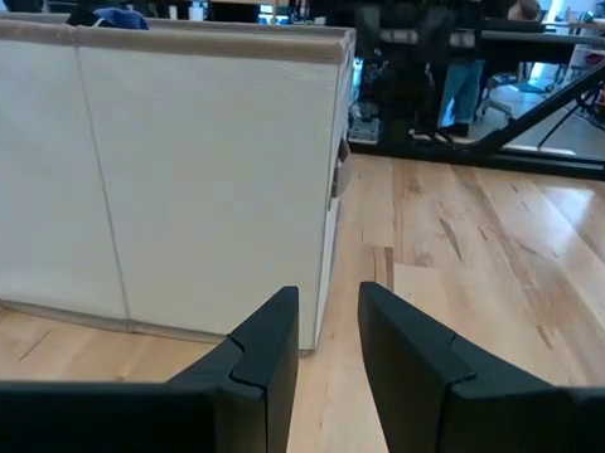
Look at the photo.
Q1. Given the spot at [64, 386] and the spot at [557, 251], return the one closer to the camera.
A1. The spot at [64, 386].

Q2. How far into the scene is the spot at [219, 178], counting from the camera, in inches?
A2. 9.7 in.

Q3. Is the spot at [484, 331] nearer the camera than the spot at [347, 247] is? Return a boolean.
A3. True

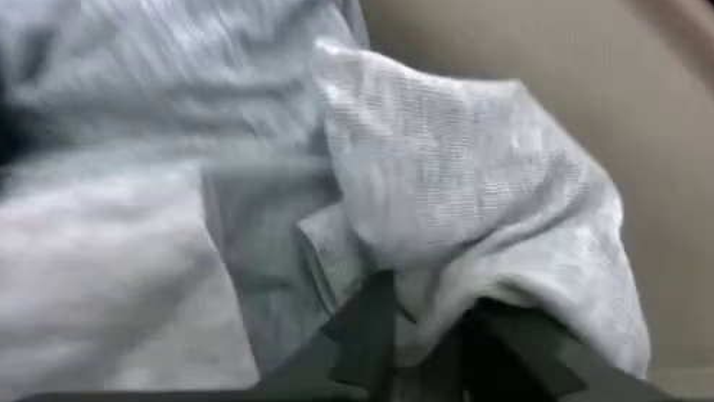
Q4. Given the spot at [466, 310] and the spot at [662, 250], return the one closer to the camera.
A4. The spot at [466, 310].

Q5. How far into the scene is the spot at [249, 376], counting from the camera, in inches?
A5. 3.4 in.

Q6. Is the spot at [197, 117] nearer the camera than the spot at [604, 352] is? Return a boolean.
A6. False

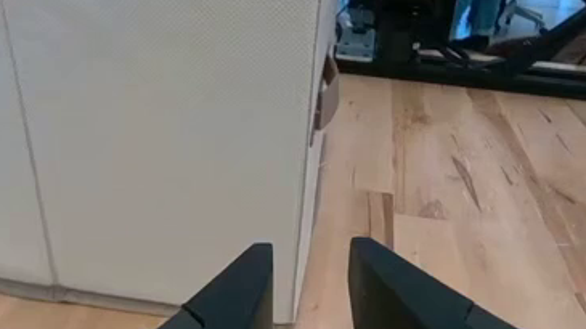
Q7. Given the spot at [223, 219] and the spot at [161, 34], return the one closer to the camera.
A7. The spot at [161, 34].

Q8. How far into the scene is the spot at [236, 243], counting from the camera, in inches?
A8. 11.1 in.

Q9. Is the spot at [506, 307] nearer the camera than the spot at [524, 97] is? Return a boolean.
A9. True

